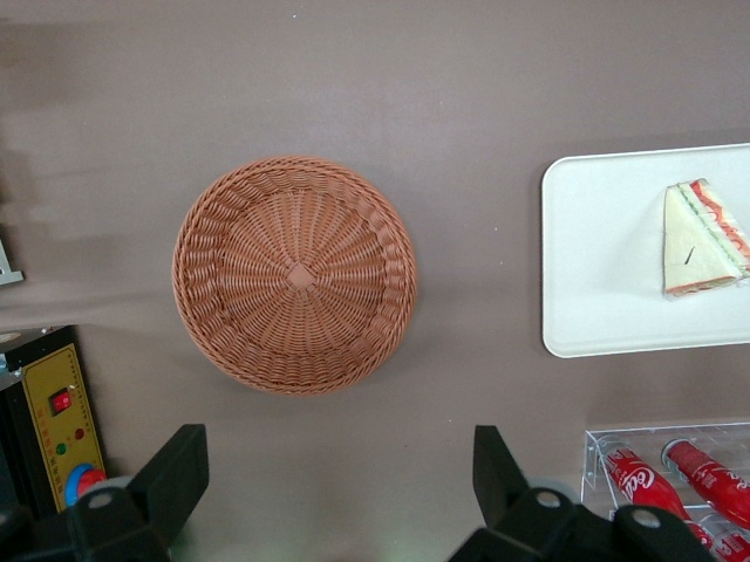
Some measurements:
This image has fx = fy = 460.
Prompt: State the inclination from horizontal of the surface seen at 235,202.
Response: About 55 deg

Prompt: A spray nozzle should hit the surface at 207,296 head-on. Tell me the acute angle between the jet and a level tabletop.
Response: About 34 deg

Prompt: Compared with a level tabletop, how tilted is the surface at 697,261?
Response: About 85 deg

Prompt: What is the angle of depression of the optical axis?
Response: About 79 deg

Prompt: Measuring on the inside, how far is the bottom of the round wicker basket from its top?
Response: About 4.3 centimeters

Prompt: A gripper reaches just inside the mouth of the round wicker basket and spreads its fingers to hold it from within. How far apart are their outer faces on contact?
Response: About 27.3 centimeters

